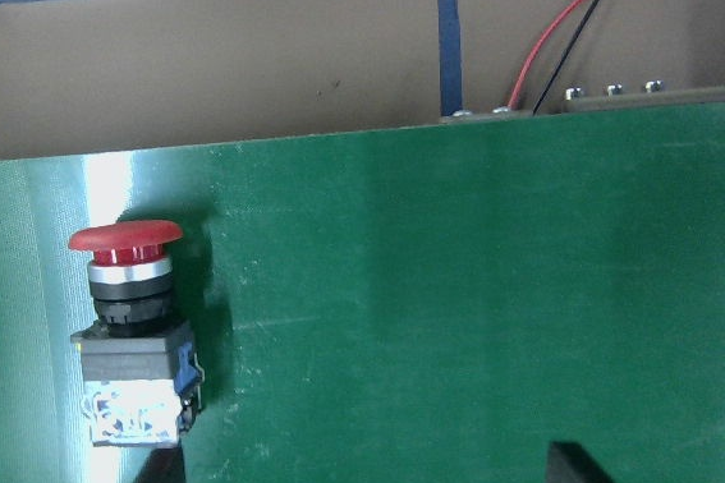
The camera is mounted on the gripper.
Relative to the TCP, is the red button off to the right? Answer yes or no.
No

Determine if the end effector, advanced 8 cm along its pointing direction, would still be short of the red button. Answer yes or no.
No

